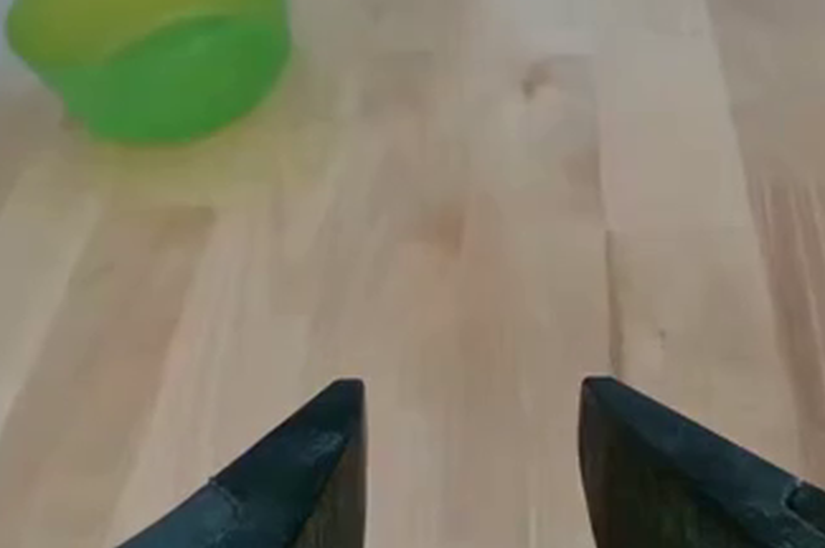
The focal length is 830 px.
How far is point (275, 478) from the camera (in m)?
0.07
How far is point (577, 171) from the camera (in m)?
0.29
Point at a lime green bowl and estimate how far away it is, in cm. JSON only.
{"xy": [148, 31], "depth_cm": 38.8}
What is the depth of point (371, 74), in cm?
34.6
